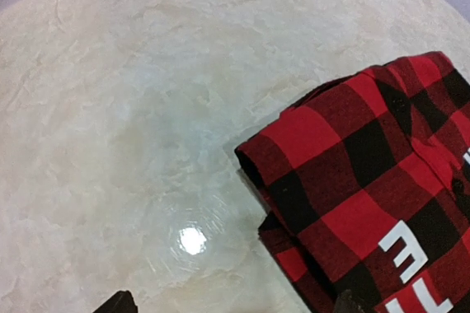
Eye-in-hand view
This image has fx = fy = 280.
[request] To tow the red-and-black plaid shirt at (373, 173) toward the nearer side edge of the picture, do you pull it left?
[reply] no
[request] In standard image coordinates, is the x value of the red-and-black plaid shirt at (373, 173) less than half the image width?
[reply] no
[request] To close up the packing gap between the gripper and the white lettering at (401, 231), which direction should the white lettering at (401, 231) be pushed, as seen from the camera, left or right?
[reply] left
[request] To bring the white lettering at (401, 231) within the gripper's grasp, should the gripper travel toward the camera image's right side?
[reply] yes
